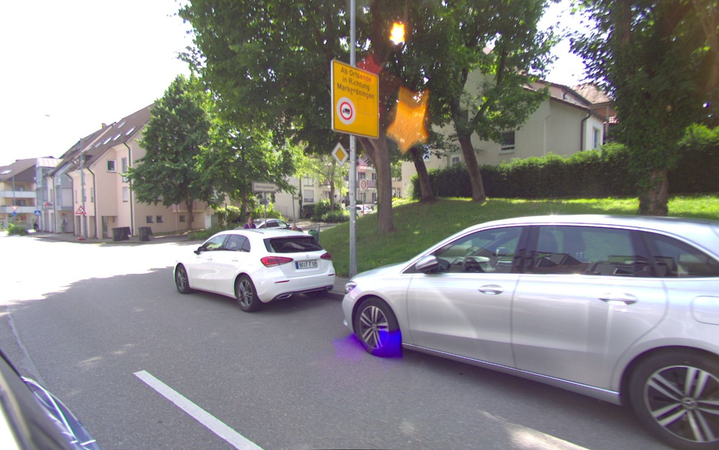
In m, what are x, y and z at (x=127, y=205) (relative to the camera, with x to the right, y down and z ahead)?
(-21.57, -1.68, 35.51)

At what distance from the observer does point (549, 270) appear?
10.1 feet

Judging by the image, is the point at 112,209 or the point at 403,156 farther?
the point at 112,209

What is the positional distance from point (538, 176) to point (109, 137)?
1867 inches

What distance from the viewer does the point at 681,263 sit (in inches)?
102

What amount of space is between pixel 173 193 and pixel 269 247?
27292 millimetres

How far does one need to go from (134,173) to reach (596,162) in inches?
1266

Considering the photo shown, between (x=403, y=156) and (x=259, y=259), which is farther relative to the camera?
(x=403, y=156)

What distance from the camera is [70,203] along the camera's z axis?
48.6 meters

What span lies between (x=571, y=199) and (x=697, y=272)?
50.2 feet

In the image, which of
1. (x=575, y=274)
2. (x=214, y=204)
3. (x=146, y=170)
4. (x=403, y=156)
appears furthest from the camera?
(x=214, y=204)

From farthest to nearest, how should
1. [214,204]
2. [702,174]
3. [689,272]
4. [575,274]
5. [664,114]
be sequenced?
[214,204] → [702,174] → [664,114] → [575,274] → [689,272]

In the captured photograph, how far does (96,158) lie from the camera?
3731cm

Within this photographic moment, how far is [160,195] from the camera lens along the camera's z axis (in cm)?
3015

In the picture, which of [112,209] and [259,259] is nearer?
[259,259]

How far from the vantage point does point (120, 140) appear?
37.3 meters

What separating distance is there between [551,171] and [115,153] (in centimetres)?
3875

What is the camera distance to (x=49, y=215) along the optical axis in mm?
51765

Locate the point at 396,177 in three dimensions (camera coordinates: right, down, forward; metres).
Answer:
(6.42, -6.77, 56.05)

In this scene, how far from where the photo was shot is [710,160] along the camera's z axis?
1282 centimetres

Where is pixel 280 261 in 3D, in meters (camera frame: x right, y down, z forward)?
(-1.25, 0.63, 6.38)

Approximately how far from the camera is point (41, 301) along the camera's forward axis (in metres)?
7.75

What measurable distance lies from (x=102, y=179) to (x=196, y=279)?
119 ft
